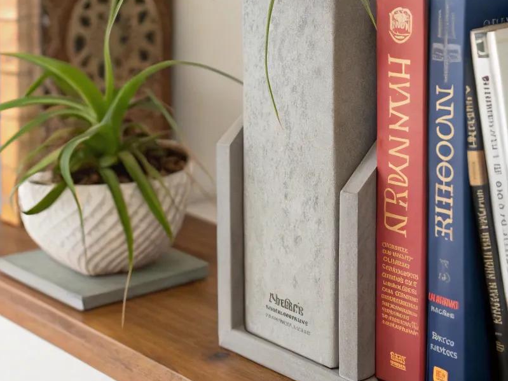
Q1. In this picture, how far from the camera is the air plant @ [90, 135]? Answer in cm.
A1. About 108.5 cm.

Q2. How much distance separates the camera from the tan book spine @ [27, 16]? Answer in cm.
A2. About 125.0 cm.

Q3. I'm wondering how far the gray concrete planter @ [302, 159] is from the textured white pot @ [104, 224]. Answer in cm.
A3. About 19.0 cm.

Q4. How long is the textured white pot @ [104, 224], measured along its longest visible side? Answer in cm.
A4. About 11.0 cm.

